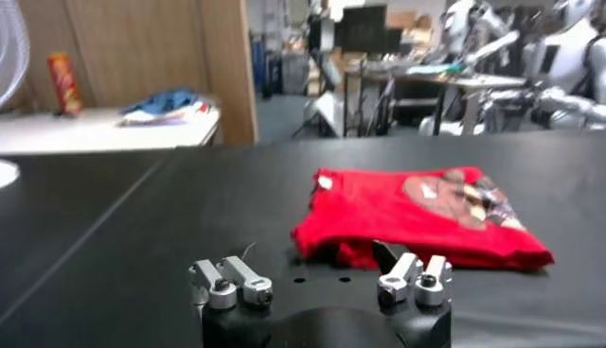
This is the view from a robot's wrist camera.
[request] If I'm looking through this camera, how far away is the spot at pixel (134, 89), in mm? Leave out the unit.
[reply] 1377
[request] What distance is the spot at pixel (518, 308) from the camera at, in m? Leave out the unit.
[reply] 0.284
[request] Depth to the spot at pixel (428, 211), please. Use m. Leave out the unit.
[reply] 0.391
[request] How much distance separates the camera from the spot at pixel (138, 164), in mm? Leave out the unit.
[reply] 644
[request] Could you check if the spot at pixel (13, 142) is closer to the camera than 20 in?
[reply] No
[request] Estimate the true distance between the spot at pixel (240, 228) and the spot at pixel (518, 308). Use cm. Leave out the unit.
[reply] 31.5
